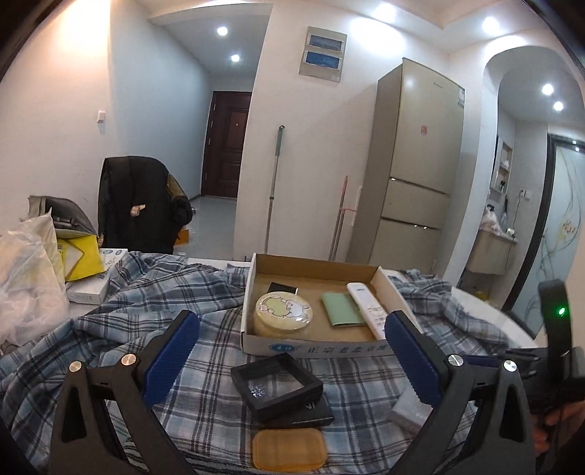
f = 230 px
Input: Which sits further from the lens, the round cream tin near <283, 314> or the white remote near <368, 309>?
Output: white remote
Input: how wide would u say the round cream tin near <283, 314> is
Give it in inches.
Output: 2.6
Input: Which is the far one, the green card near <342, 309> or the grey flat box near <411, 411>?
Output: green card
Input: Find the depth of the fridge near <413, 172>. Give it in inches.
Output: 45.8
Input: In terms of distance to the camera, which is greater: the black square frame case near <276, 386> or the dark jacket near <139, 205>?
Output: dark jacket
